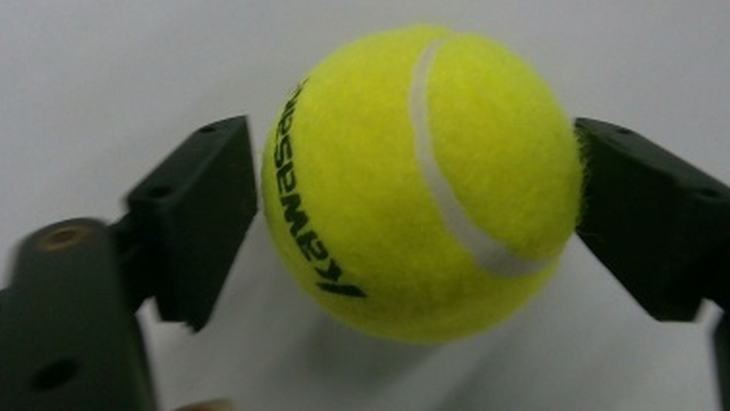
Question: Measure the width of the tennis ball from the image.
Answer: roughly 0.054 m

